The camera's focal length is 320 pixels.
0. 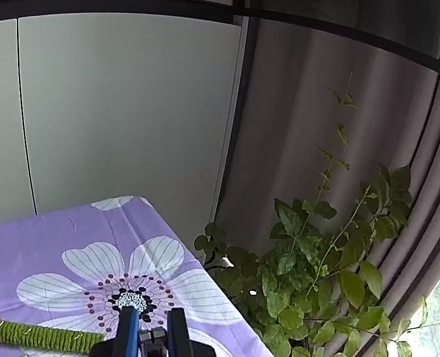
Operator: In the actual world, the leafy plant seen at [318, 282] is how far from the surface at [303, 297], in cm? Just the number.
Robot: 4.5
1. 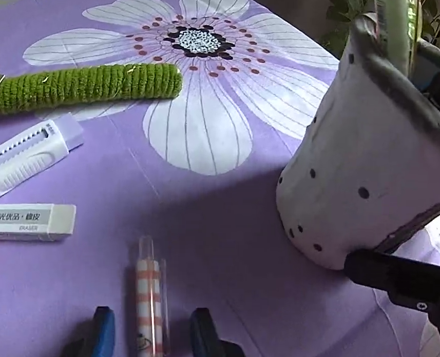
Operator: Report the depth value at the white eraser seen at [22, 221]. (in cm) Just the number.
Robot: 12.3
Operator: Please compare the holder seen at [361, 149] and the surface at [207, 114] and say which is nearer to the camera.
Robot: holder seen at [361, 149]
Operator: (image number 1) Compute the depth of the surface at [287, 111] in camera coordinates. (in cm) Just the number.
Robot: 20.4
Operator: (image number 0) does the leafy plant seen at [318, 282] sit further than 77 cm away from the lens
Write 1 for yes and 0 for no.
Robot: 0
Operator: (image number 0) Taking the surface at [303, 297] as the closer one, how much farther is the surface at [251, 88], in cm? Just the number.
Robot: 28.8
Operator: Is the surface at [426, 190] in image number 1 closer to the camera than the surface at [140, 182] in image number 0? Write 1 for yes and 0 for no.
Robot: 1
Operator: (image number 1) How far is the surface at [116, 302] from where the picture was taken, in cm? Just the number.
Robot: 12.0
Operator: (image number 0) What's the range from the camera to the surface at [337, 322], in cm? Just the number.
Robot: 58.3
